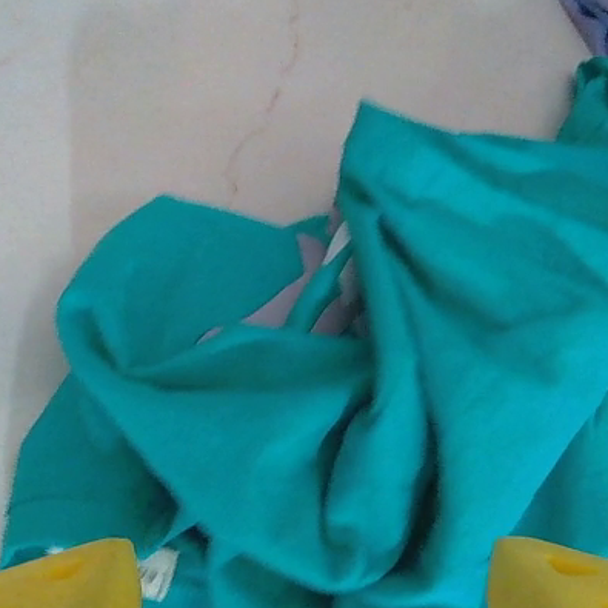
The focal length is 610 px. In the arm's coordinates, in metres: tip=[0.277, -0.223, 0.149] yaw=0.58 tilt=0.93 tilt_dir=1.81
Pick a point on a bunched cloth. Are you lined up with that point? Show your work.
Bunched cloth: pixel (427, 393)
Spot straight below the gripper: (166, 590)
Offset right in the image ≈ 0.060 m
Offset up in the image ≈ 0.053 m
Image right, in the arm's axes = (cos(yaw), sin(yaw)) = (cos(0.58), sin(0.58)) = (0.836, 0.548)
Image up, in the arm's axes = (-sin(yaw), cos(yaw)) = (-0.548, 0.836)
Move = offset right * image right + offset up * image up = 0.060 * (0.836, 0.548) + 0.053 * (-0.548, 0.836) = (0.021, 0.077) m
Target = tip + move = (0.277, -0.223) + (0.021, 0.077) = (0.298, -0.146) m
Distance to move = sqrt(0.021^2 + 0.077^2) = 0.080 m
Lined up (within 0.02 m)? 0.080 >= 0.02, so no
